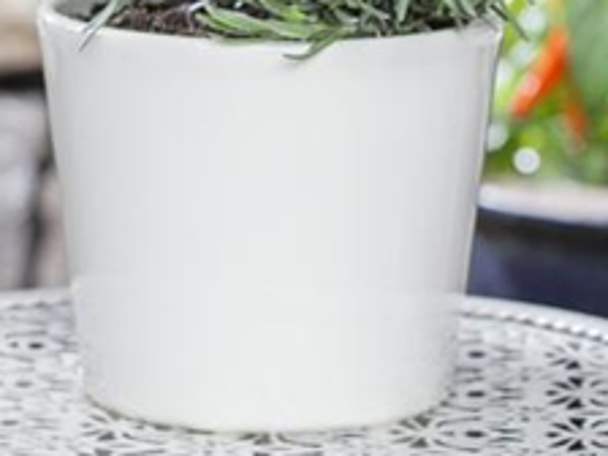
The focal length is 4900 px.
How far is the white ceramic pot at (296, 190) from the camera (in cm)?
190.9
